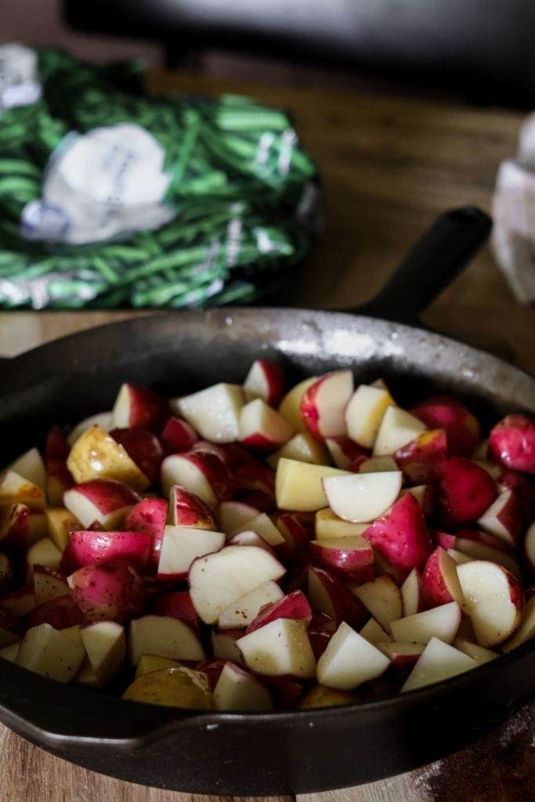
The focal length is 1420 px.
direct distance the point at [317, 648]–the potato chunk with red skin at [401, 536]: 8 centimetres
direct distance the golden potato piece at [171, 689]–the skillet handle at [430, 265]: 32 centimetres
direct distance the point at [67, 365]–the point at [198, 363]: 8 centimetres
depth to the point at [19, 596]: 67 centimetres
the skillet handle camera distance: 81 centimetres
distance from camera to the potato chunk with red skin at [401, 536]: 68 centimetres
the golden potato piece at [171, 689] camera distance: 60 centimetres
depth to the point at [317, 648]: 63 centimetres
